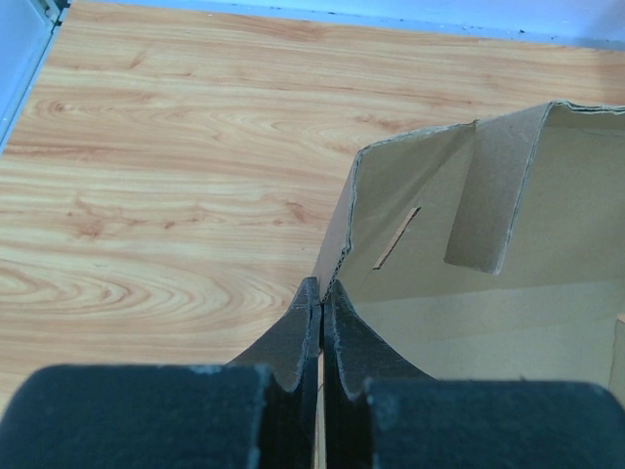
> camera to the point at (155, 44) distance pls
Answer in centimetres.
46.5 centimetres.
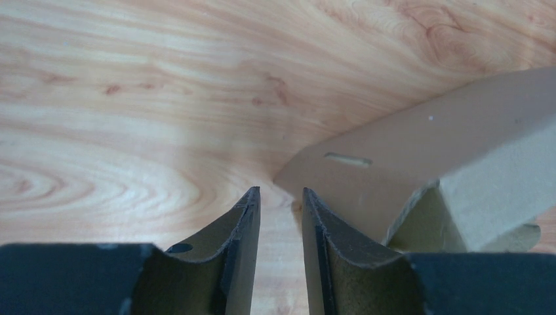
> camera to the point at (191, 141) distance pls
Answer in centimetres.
19.9 centimetres.
